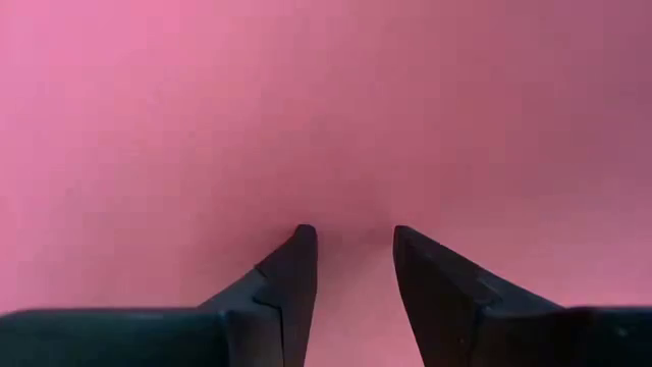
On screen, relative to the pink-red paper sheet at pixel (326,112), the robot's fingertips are lower.
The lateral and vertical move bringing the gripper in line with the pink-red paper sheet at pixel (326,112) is 1.1 centimeters to the left and 4.2 centimeters up.
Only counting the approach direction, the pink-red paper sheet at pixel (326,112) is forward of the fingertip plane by 0.8 centimeters.
